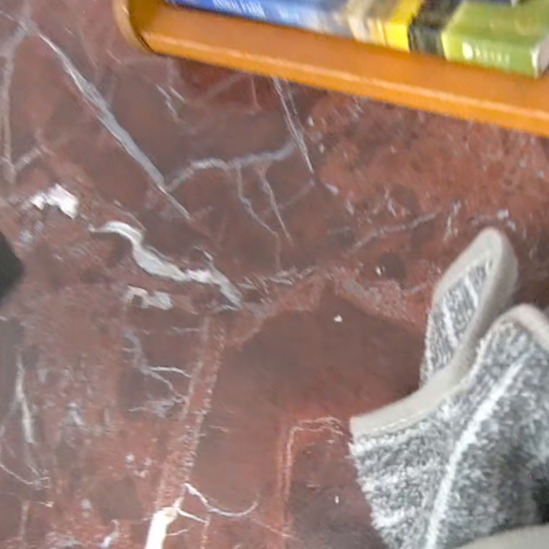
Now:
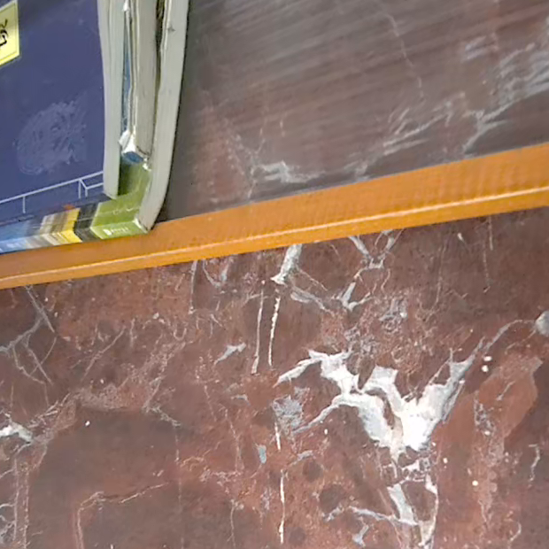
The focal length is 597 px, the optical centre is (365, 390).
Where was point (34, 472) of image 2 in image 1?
[232, 347]
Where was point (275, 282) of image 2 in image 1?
out of view
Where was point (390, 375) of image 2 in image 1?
out of view
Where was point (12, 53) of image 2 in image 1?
out of view
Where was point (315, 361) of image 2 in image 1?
out of view
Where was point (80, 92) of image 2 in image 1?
out of view
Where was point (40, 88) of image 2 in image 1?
out of view
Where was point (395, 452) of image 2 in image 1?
out of view
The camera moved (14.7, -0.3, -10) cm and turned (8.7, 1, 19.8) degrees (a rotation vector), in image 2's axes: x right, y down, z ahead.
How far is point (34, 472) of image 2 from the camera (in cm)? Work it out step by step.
Same point in image 1: (232, 347)
Lens distortion: small, but non-square pixels can throw off triangulation
Depth by eye ≈ 37.7 cm
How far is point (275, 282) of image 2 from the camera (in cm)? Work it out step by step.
Same point in image 1: out of view, so can't triangulate
Depth by eye ≈ 29.4 cm
